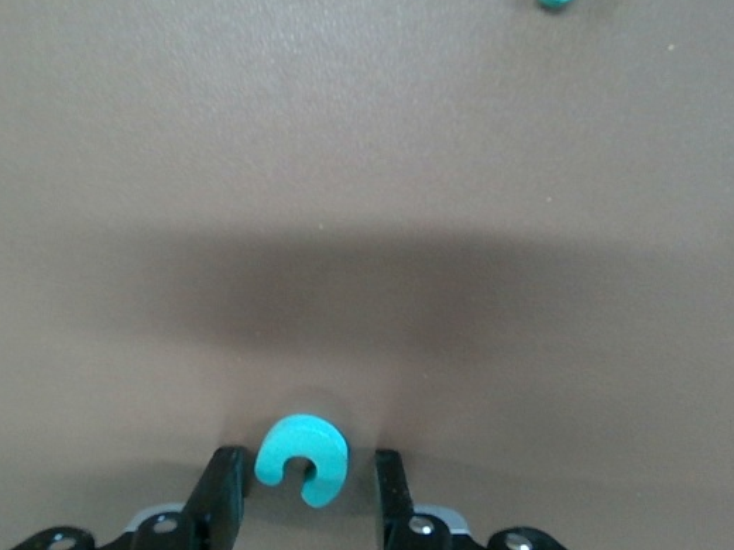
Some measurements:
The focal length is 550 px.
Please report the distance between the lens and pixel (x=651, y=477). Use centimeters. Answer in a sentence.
Seen from the camera, pixel (x=651, y=477) lies at a depth of 16.0 centimeters.
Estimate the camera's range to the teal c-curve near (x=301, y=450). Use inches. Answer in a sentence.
The teal c-curve near (x=301, y=450) appears at a camera distance of 5.8 inches.
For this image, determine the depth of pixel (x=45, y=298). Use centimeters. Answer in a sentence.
Pixel (x=45, y=298) is at a depth of 14.2 centimeters.
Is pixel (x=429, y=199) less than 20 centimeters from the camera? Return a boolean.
true
